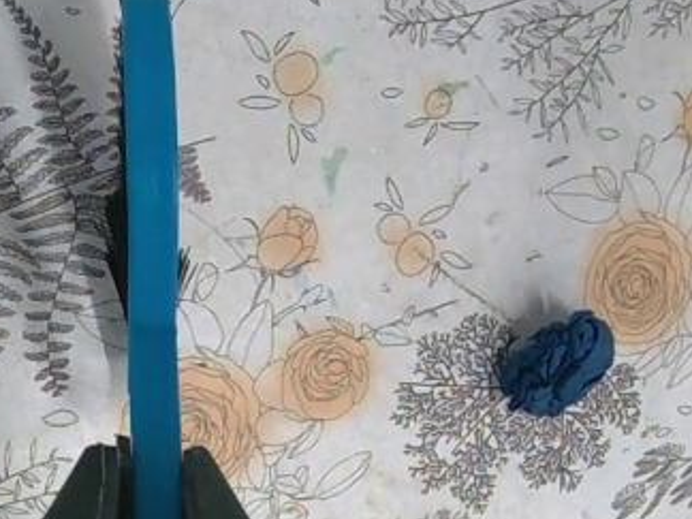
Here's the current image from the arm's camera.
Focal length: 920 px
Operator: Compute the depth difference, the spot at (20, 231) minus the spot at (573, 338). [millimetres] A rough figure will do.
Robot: Roughly -52 mm
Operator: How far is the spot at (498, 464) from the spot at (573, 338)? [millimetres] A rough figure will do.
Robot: Roughly 46 mm
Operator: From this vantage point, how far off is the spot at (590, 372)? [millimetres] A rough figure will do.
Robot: Roughly 277 mm
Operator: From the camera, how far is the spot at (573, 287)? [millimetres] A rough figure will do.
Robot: Roughly 295 mm
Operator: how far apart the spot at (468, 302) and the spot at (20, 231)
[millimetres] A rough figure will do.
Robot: Roughly 131 mm
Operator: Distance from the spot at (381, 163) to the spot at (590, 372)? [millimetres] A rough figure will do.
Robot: Roughly 85 mm
